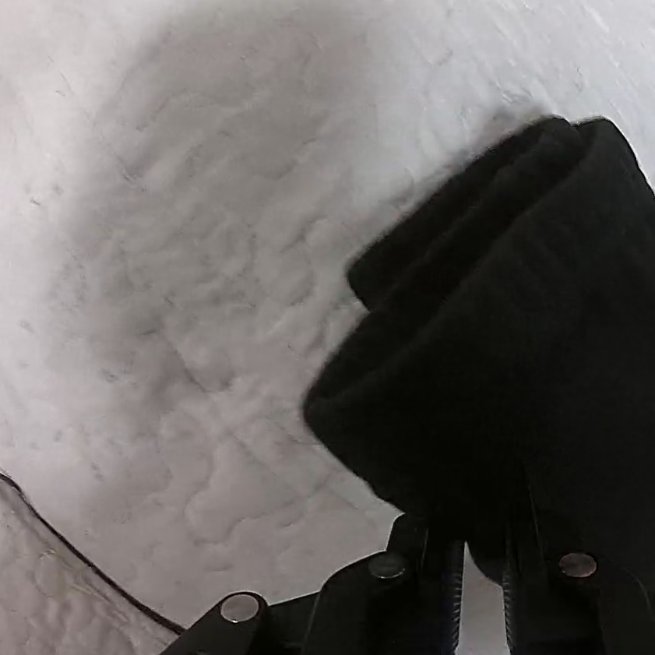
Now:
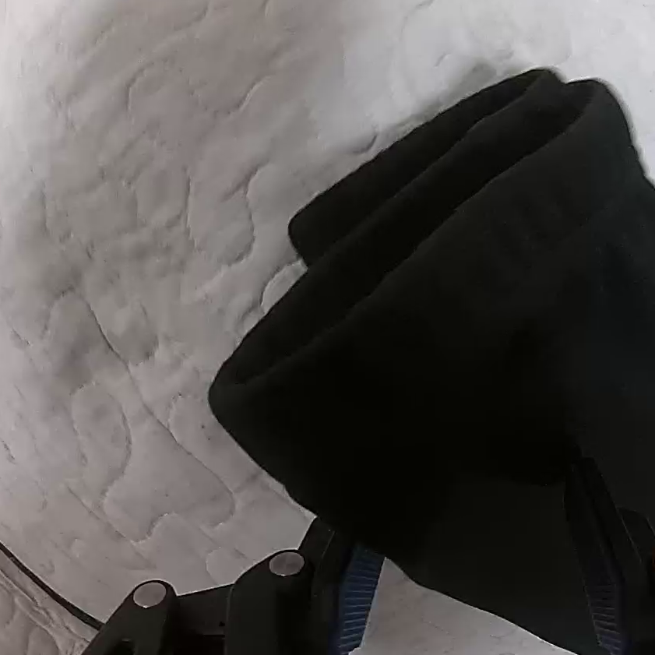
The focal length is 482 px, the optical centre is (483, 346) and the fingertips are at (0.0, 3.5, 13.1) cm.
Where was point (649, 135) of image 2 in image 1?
out of view
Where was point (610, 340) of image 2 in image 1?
[636, 345]
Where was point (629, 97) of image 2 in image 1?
[642, 118]
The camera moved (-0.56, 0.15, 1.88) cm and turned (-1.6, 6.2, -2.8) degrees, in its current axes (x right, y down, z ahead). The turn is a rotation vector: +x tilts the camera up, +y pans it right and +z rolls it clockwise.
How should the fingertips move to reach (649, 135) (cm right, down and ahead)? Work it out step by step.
In image 1: out of view, so can't triangulate
Depth ≈ 19.4 cm
Right of the camera ≈ 7.5 cm
Down from the camera ≈ -9.6 cm
From the fingertips = (right, down, depth) - fingertips = (7.5, -9.6, 19.4) - (0.0, 3.5, 13.1) = (7.5, -13.1, 6.3) cm
Between the fingers? no
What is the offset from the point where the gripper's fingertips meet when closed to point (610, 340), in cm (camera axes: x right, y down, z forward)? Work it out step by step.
In image 1: (636, 345)
Lens distortion: too large to triangulate
Depth ≈ 14.4 cm
Right of the camera = (x - centre x) × depth / focal length = (610 - 483) × 14.4 / 482 = 3.8 cm
Down from the camera = (y - centre y) × depth / focal length = (340 - 346) × 14.4 / 482 = -0.2 cm
From the fingertips = (right, down, depth) - fingertips = (3.8, -0.2, 14.4) - (0.0, 3.5, 13.1) = (3.8, -3.7, 1.3) cm
Between the fingers? no
